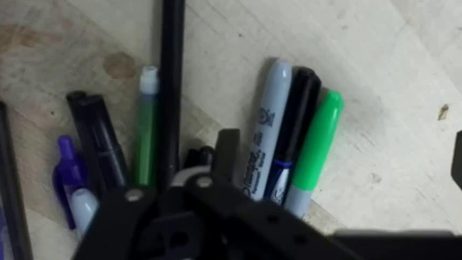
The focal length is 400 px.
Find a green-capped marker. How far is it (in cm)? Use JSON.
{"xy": [318, 137], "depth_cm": 17.9}
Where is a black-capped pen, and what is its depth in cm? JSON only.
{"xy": [296, 114], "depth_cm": 17.6}
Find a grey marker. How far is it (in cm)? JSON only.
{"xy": [266, 126], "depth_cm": 17.6}
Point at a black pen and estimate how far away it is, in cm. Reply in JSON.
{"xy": [171, 70], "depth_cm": 15.9}
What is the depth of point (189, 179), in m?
0.12
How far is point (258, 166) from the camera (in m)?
0.18
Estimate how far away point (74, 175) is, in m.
0.17
